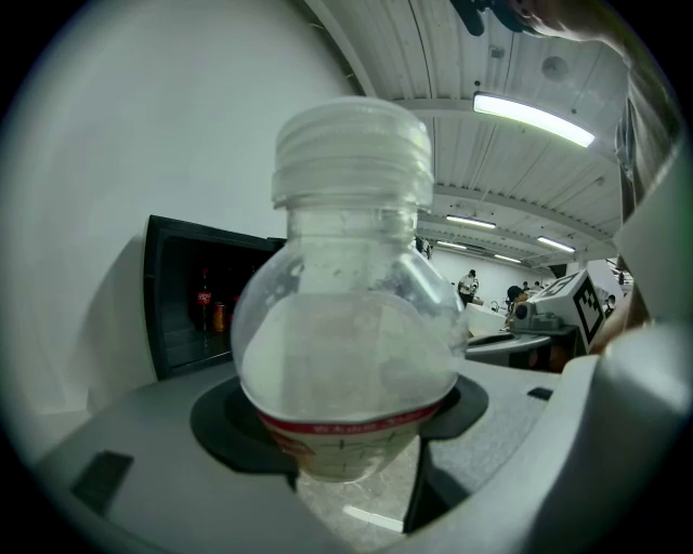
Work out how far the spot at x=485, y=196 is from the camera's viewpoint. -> 241.0 cm, roughly.
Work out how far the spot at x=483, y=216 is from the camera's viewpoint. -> 315.9 cm, roughly.
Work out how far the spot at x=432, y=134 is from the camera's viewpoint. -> 159.8 cm, roughly.
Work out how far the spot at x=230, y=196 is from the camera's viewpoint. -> 61.0 cm, roughly.
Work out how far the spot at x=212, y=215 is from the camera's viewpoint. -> 56.3 cm, roughly.
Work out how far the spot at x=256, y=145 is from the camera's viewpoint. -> 63.1 cm, roughly.
